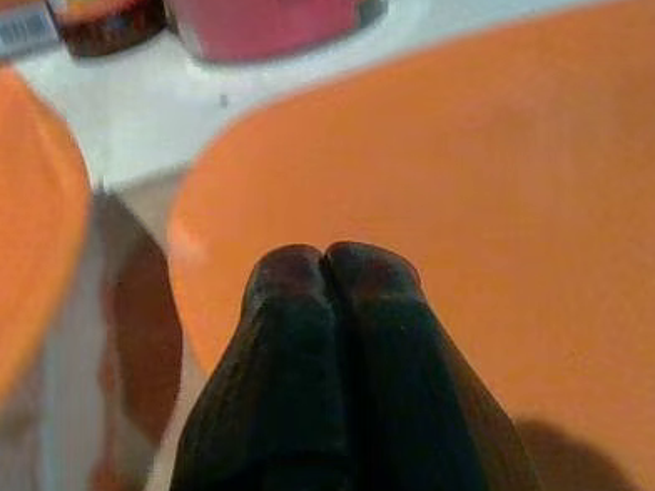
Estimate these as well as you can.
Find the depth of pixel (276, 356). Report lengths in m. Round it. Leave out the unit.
0.07
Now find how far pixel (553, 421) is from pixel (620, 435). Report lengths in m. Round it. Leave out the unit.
0.01
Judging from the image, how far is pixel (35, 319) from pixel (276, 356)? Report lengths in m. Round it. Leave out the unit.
0.06
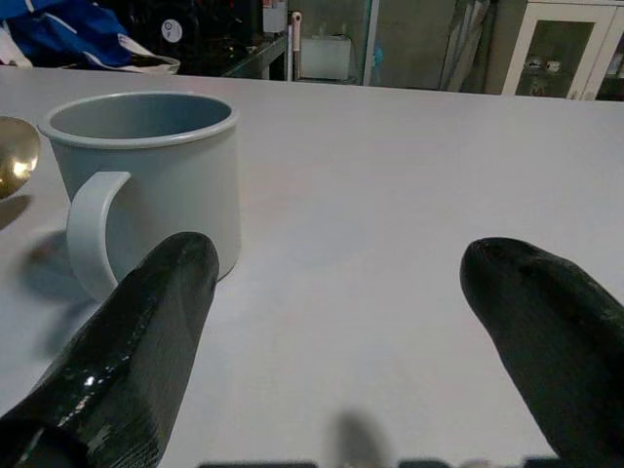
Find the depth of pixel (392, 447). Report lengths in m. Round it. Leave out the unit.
0.13
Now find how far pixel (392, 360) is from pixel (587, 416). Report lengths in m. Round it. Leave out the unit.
0.10
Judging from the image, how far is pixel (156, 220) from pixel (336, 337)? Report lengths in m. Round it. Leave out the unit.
0.09
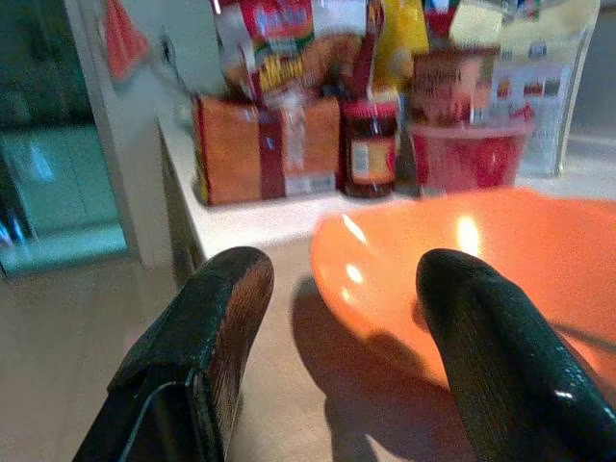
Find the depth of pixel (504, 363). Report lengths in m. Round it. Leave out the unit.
0.06
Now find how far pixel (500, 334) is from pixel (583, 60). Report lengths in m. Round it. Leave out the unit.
0.53
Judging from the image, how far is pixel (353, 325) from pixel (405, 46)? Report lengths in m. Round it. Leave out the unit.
0.44
